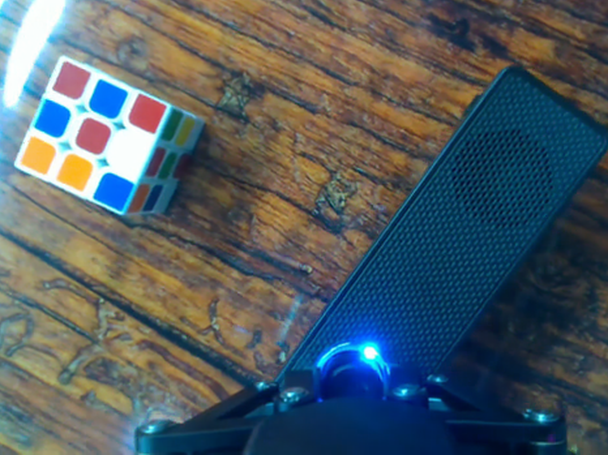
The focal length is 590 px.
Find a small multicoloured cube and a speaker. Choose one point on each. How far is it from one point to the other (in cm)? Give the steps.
Small multicoloured cube: pixel (110, 140), depth ≈ 26.9 cm
Speaker: pixel (521, 154), depth ≈ 26.8 cm
Difference across the image ≈ 18.7 cm
Depth difference = 26.9 - 26.8 = 0.1 cm
Distance = sqrt(difference across the image^2 + depth difference^2) = sqrt(18.7^2 + 0.1^2) = 18.7 cm
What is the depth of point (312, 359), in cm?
25.8
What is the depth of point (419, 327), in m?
0.272
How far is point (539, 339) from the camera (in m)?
0.323
